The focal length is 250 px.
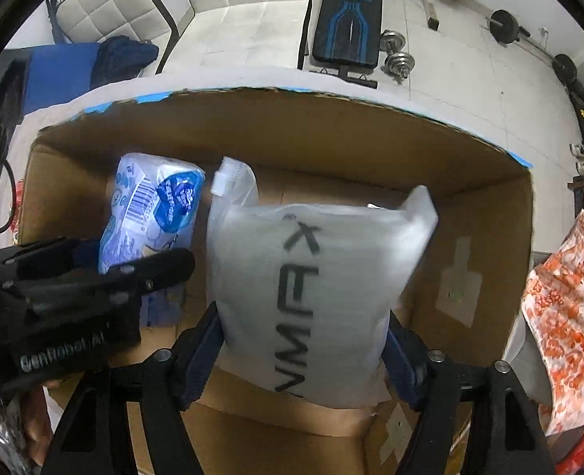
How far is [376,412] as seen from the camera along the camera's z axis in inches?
6.82

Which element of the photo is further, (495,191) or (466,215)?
(466,215)

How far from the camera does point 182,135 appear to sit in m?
0.126

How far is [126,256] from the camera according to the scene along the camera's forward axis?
118 mm

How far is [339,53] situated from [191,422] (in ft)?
3.821

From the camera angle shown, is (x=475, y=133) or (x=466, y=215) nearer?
(x=475, y=133)

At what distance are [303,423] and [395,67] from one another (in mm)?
1177

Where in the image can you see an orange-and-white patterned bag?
(571,310)

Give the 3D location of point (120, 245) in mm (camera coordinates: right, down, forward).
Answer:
(-100, 4, 117)

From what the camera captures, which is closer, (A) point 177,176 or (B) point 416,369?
(B) point 416,369

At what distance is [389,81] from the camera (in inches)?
33.80

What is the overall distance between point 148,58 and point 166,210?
2.613 feet

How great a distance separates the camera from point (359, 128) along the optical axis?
0.091 metres

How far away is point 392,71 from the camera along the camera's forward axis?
2.692ft

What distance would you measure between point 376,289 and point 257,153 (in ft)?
0.371

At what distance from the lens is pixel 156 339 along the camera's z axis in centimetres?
20.1

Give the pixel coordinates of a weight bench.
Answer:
(348, 19)

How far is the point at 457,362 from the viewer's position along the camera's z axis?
3.89 inches

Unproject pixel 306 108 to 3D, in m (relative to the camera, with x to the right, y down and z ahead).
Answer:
(0.005, -0.049, 0.084)
